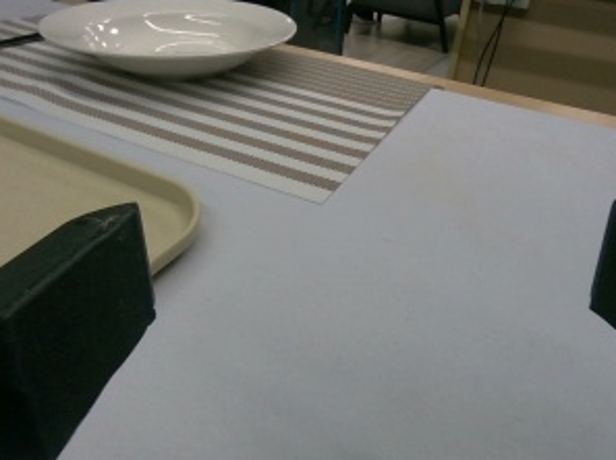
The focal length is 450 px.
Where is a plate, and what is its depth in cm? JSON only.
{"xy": [158, 36], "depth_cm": 44.7}
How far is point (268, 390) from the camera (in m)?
0.151
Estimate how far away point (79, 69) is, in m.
0.381
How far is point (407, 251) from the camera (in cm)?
21.7
